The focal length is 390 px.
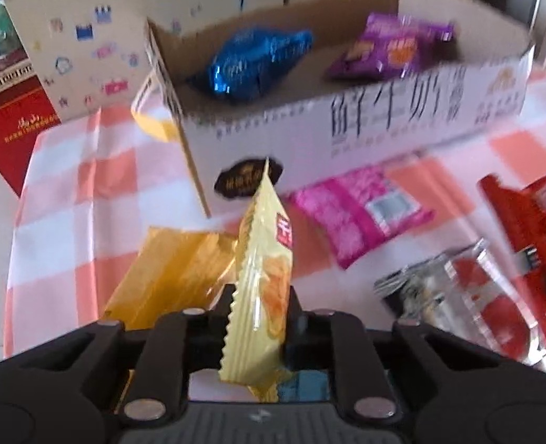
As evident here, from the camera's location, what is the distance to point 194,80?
33.1 centimetres

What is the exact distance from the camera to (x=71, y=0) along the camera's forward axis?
0.28 m

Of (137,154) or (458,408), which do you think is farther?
(137,154)

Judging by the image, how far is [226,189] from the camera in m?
0.23

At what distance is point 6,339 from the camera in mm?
214

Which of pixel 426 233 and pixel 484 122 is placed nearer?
pixel 426 233

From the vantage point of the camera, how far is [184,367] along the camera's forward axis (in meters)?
0.08

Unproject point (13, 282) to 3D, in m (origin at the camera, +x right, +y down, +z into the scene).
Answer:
(-0.190, 0.047, 0.240)

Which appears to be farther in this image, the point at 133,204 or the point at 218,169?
the point at 133,204

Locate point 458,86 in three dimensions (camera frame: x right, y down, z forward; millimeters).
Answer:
(129, -91, 236)

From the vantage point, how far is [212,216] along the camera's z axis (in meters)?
0.24

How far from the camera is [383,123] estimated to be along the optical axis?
237 mm

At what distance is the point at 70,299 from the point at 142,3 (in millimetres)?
265

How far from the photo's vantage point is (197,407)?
0.06 metres

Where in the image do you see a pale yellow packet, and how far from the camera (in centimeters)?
(262,269), 11.1 centimeters

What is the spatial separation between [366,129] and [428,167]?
7.0 cm

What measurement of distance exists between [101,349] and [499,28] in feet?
1.17
